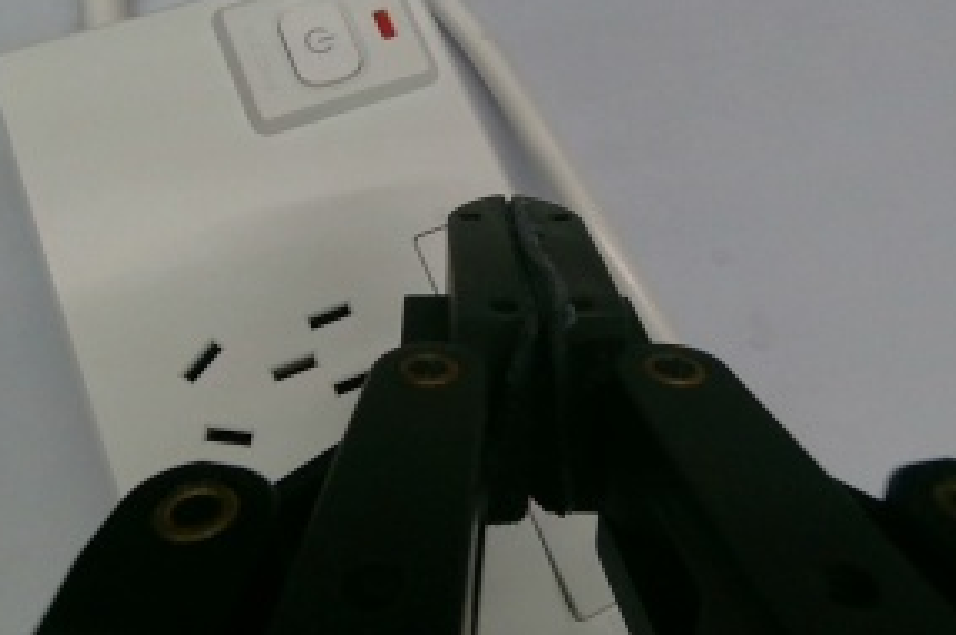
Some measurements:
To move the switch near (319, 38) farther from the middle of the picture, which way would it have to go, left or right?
Left.
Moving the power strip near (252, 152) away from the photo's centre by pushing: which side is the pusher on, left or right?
Right.
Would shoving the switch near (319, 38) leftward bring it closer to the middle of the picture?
No.
